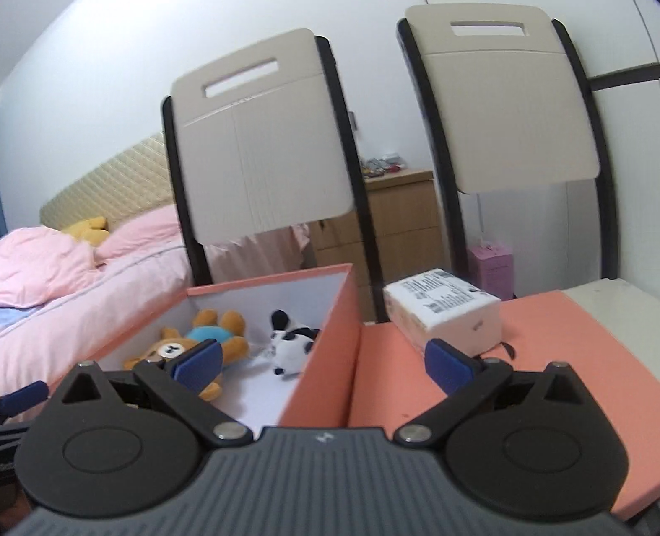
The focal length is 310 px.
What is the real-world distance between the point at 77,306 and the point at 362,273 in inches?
30.85

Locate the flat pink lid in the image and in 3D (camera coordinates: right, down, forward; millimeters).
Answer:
[547,332], at (253, 74, 292)

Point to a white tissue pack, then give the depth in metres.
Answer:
(444, 311), 0.286 metres

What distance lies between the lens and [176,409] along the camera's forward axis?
2.37 inches

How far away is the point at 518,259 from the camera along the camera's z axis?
3.176 feet

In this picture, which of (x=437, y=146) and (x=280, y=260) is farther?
(x=280, y=260)

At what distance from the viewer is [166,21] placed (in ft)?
3.583

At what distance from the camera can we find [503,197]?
0.991m

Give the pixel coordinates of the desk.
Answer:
[624, 299]

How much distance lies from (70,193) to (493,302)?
2.095 metres

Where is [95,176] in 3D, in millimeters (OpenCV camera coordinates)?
(-1289, -505, 1308)

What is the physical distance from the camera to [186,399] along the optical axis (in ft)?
0.214

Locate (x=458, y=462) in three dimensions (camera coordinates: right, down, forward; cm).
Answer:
(2.4, 3.6, 4.6)

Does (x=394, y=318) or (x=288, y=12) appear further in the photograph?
(x=288, y=12)

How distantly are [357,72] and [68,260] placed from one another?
128.9cm

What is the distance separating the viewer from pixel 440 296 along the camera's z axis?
31.6 centimetres

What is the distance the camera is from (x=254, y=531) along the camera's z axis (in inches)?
1.25

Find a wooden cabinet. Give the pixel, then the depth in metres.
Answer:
(398, 231), 0.926 metres

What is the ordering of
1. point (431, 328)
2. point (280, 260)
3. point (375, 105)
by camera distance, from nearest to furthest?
point (431, 328) → point (280, 260) → point (375, 105)

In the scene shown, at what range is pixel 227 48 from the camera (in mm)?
1138

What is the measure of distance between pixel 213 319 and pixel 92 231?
131.9 cm
